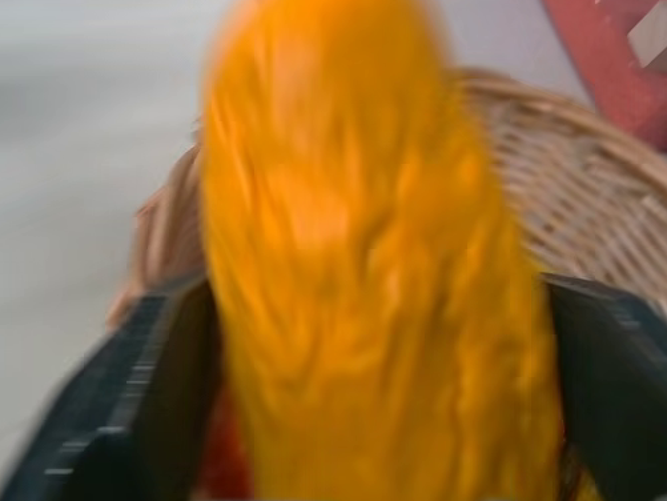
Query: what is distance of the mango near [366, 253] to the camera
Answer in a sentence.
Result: In camera coordinates, the mango near [366, 253] has a depth of 7.4 cm.
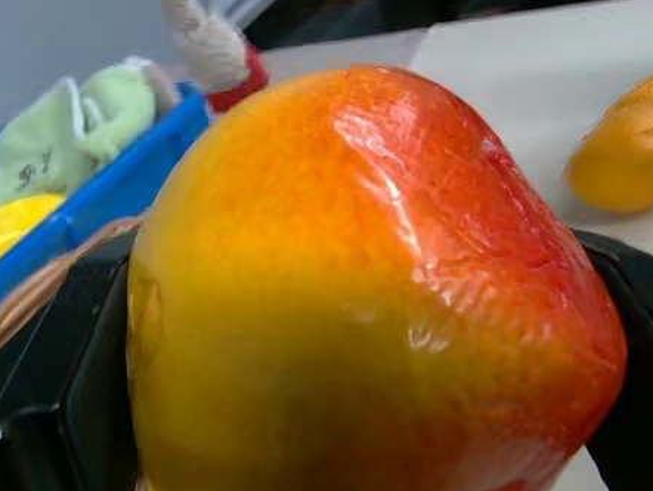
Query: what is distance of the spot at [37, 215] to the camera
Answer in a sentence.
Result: In camera coordinates, the spot at [37, 215] has a depth of 39.4 cm.
